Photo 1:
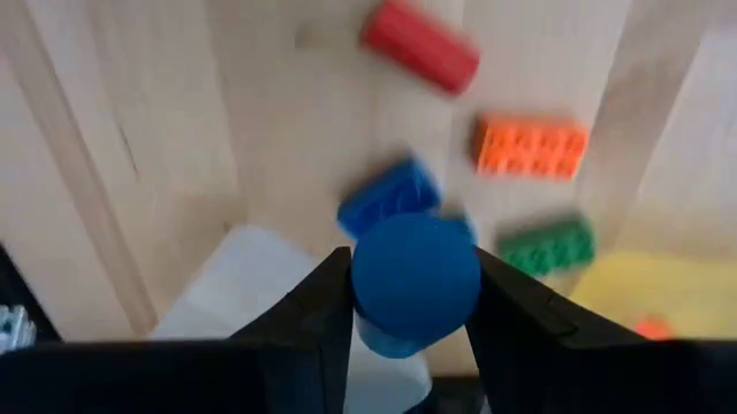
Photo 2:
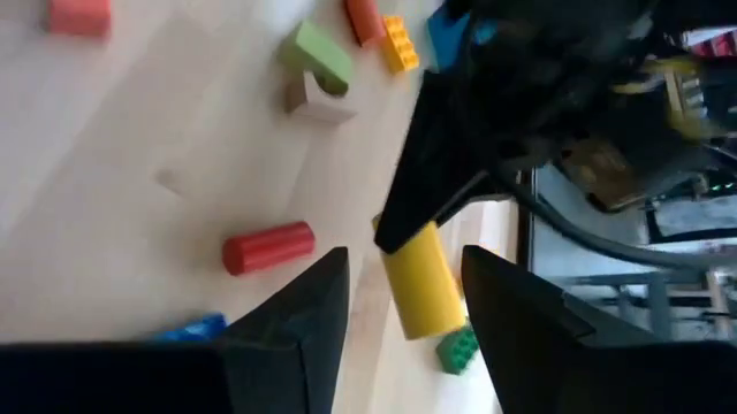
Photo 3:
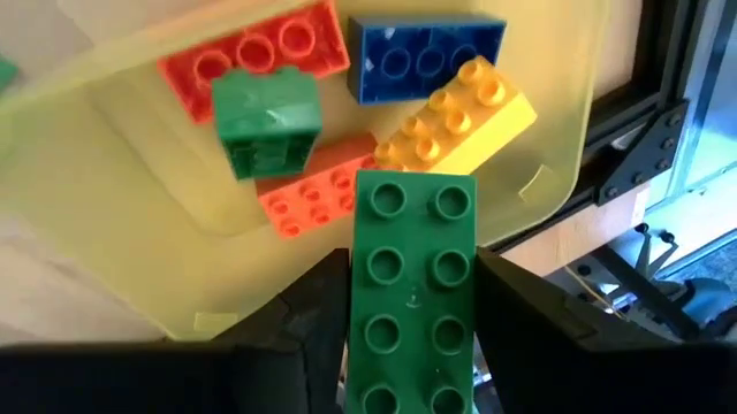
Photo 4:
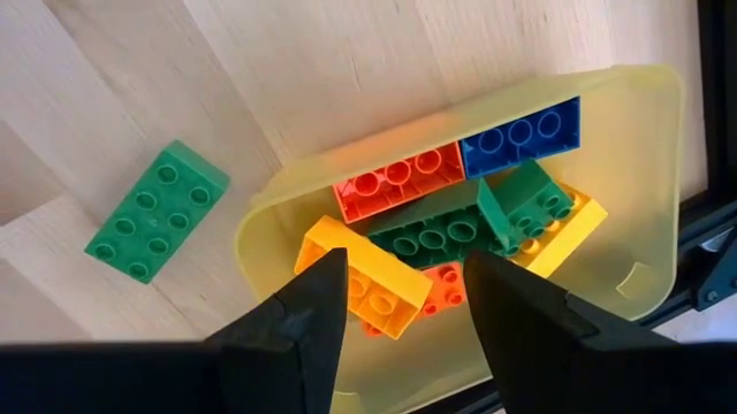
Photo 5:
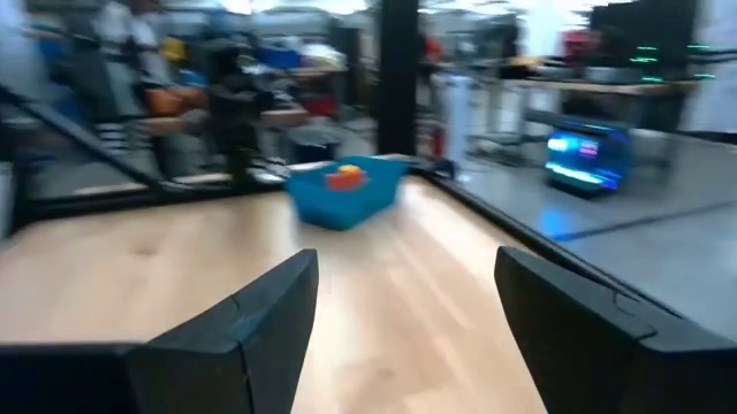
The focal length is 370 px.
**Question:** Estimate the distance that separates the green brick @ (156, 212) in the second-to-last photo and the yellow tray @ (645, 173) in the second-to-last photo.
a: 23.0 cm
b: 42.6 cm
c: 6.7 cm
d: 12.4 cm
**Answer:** a

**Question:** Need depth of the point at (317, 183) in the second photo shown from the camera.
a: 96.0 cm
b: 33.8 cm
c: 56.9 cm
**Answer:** b

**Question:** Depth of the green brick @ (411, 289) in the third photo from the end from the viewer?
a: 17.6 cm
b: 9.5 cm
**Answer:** b

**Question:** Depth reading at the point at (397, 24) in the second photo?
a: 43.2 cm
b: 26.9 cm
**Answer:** a

